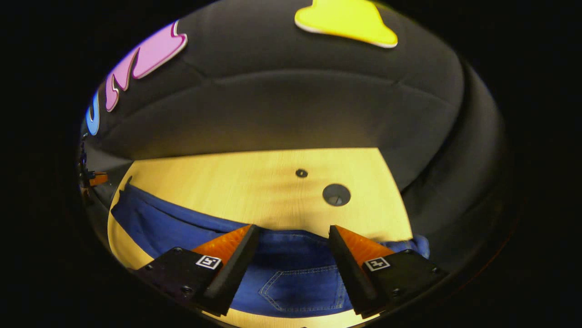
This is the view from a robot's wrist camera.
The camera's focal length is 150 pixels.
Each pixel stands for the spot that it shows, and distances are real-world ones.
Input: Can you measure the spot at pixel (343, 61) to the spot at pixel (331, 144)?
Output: Close to 0.243 metres.
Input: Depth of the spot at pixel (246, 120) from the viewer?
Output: It's roughly 0.285 metres from the lens.
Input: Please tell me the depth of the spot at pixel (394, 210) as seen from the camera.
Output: The spot at pixel (394, 210) sits about 0.245 metres away.
